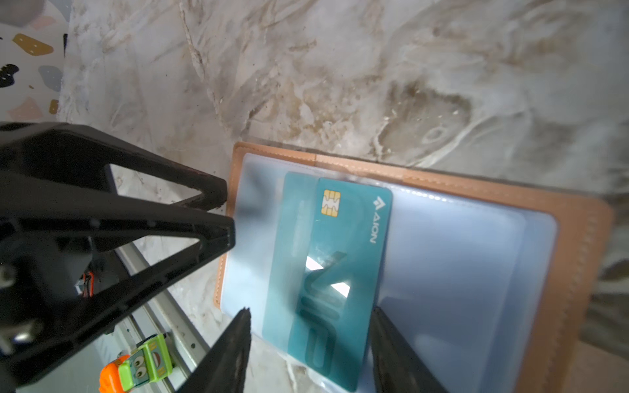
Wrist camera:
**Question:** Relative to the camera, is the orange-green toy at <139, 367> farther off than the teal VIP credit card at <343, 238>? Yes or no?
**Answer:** Yes

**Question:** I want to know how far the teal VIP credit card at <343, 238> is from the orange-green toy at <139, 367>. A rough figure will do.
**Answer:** 188 millimetres

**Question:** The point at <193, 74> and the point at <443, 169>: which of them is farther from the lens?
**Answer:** The point at <193, 74>

